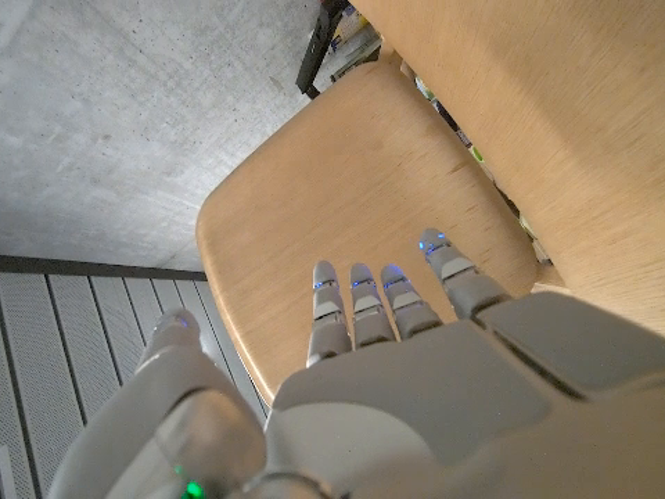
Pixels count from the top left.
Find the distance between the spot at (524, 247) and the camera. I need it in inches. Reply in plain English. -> In this image, the depth of the spot at (524, 247) is roughly 16.7 in.
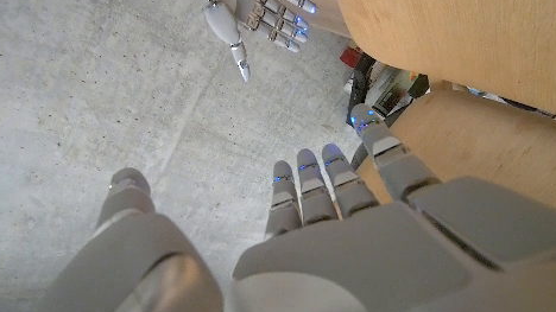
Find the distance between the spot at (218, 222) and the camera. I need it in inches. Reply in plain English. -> In this image, the depth of the spot at (218, 222) is roughly 57.5 in.
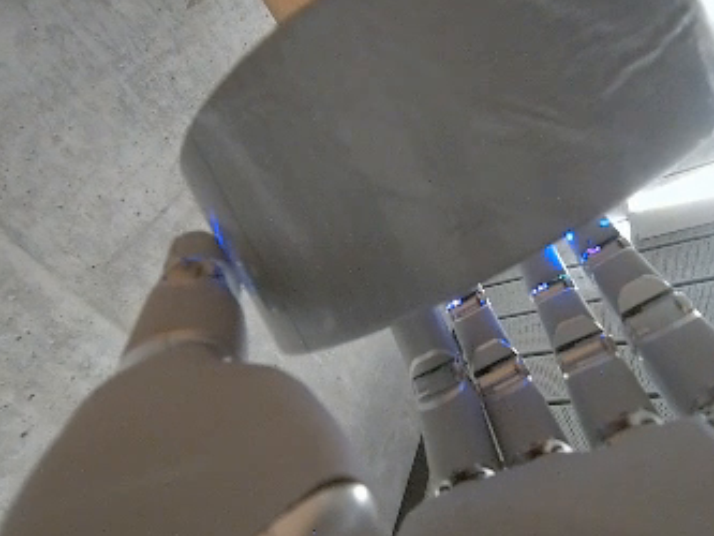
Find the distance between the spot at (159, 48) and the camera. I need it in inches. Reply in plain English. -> In this image, the depth of the spot at (159, 48) is roughly 47.8 in.
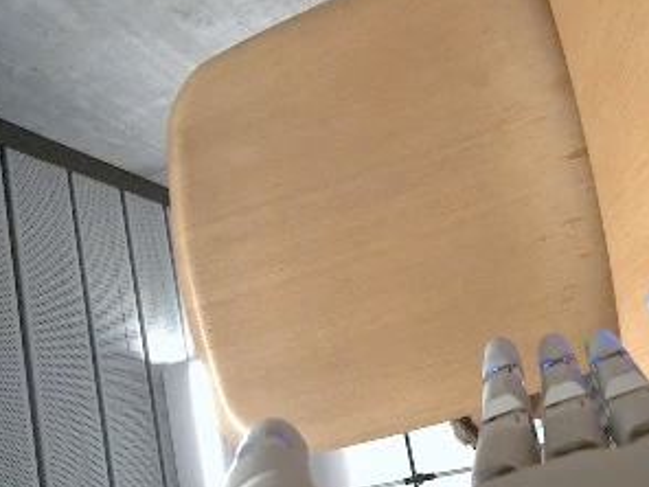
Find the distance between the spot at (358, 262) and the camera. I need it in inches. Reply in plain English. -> In this image, the depth of the spot at (358, 262) is roughly 19.4 in.
